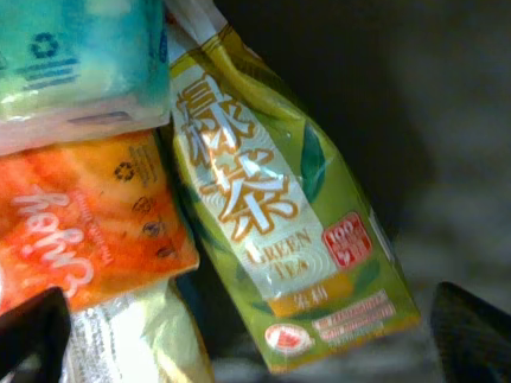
- With a tolerance of 3 centimeters, is the gripper pointed at the tea carton near <281, 229>? (yes/no)
- yes
- How far does the tissue packs near <27, 235> sit to either side of the jaws in centimetres? Reply in plain English.
- The left/right displacement of the tissue packs near <27, 235> relative to the tool tip is 6.8 centimeters left.
- Compute the distance along the gripper's forward axis from the finger tips to the tea carton near <281, 229>. In centimetres, please. Reply in plain English.
- The along-axis distance from the fingertips to the tea carton near <281, 229> works out to 2.4 centimeters.
